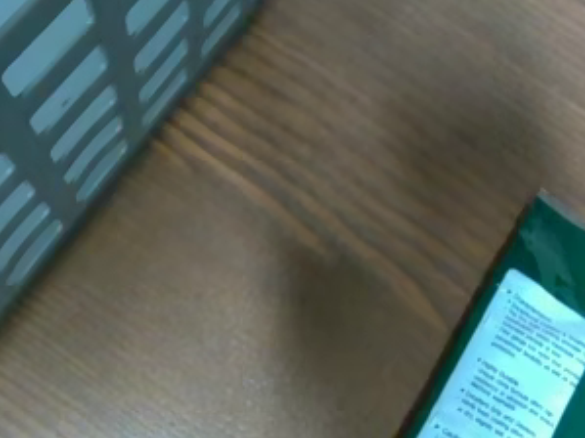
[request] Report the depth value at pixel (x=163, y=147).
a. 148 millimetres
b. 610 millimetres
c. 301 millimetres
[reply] c
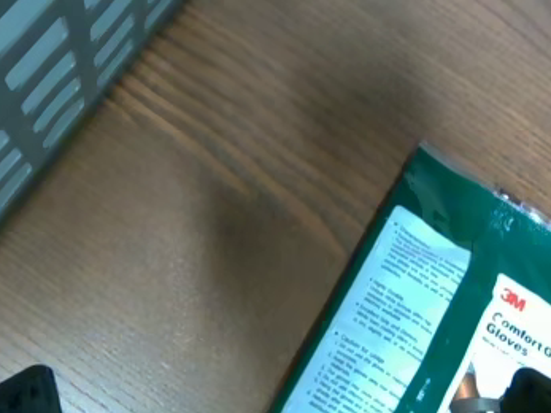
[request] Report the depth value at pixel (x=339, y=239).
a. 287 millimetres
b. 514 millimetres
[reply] a
